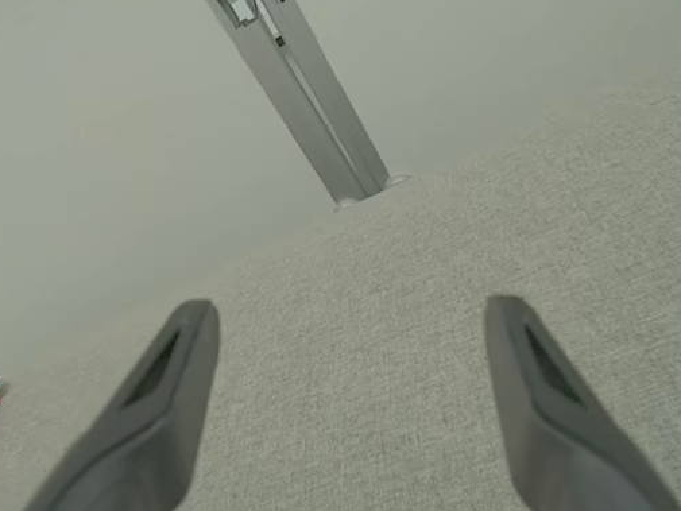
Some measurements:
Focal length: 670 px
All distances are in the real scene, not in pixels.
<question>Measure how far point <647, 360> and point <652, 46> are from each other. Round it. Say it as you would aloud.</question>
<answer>Fifty-six centimetres</answer>
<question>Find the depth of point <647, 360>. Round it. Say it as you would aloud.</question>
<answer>Twenty-four centimetres</answer>
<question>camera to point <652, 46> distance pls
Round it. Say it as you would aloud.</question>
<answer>Sixty-nine centimetres</answer>
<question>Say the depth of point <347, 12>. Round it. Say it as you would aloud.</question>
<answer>Sixty-nine centimetres</answer>
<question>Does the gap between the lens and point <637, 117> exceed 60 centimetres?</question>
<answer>No</answer>
